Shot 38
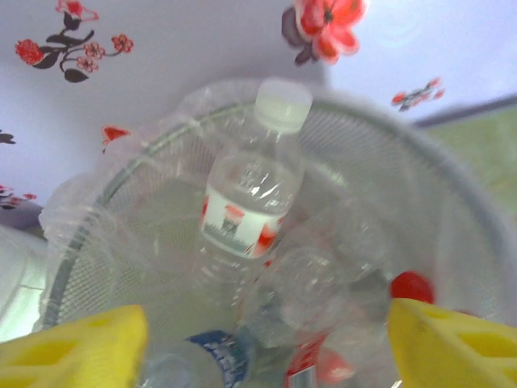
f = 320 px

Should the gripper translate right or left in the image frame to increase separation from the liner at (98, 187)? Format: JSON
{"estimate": "right"}
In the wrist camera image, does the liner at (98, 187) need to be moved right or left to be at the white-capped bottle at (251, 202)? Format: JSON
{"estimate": "right"}
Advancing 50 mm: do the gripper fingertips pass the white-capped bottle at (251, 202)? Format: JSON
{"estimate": false}
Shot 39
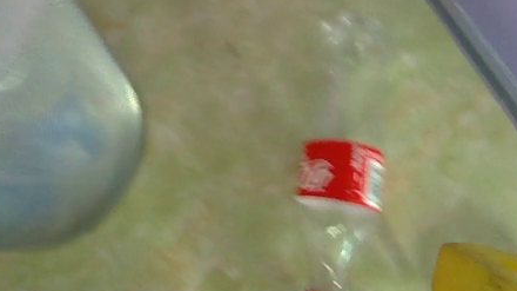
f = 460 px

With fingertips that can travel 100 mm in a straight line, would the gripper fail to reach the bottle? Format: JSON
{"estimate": true}
